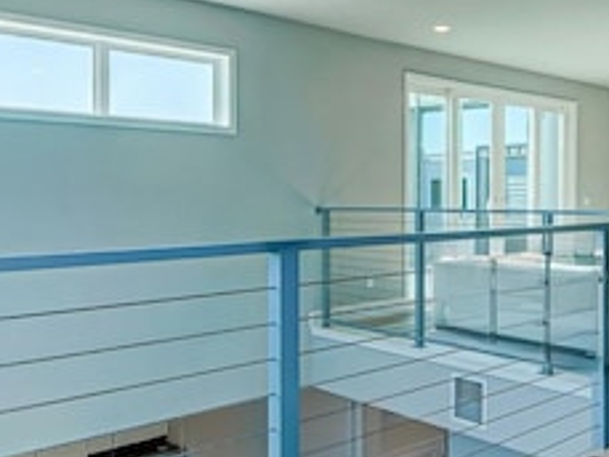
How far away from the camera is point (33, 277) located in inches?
190

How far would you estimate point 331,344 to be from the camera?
5553 millimetres

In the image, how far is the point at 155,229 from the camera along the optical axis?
5213 millimetres

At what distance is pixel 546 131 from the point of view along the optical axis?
786cm

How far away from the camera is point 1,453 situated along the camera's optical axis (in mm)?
4749

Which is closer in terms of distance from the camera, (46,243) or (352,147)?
(46,243)

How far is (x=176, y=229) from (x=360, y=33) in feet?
7.23

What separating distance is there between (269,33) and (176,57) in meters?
0.73

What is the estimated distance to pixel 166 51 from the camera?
5342 mm

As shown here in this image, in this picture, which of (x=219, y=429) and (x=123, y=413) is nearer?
(x=123, y=413)

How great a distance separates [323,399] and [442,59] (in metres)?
3.25

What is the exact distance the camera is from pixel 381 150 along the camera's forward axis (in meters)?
6.32

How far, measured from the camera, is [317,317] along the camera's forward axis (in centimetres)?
573

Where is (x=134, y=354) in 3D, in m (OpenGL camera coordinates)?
(-1.03, -0.80, -5.07)

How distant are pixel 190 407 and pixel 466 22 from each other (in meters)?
3.44

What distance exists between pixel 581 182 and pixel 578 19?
330 cm

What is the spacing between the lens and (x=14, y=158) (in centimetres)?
475

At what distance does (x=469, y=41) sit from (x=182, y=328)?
3.29 meters

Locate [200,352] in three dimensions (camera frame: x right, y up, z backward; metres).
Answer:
(-0.65, -0.84, -5.32)

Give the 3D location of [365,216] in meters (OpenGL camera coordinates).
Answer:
(0.55, 0.11, -6.09)

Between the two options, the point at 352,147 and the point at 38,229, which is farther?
the point at 352,147
